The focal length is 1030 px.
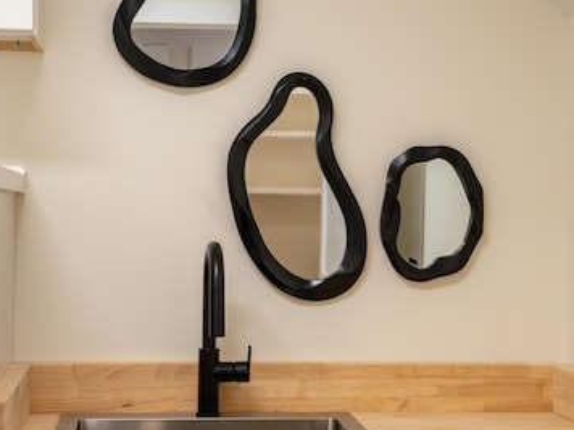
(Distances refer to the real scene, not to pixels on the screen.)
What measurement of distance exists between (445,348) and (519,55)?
78 centimetres

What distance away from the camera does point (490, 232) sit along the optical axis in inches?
104

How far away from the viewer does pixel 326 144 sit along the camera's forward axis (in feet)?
8.43

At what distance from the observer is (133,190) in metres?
2.54

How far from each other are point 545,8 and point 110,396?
4.86 feet

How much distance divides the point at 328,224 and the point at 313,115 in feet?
0.91

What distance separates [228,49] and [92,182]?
0.47 meters

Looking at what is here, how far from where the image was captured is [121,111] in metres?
2.54

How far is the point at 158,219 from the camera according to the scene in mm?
2540

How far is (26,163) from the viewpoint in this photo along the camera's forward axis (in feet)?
8.21

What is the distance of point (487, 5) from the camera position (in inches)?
104

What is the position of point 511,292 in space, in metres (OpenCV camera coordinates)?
(0.58, 0.20, 2.65)

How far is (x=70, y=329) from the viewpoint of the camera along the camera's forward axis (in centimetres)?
251

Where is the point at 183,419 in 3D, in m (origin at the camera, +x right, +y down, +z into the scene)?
(-0.25, 0.49, 2.45)

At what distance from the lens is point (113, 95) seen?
99.9 inches

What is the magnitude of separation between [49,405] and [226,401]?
16.8 inches

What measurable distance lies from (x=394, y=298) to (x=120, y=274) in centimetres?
69

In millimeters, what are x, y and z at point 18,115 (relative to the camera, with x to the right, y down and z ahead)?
(-650, -242, 2503)
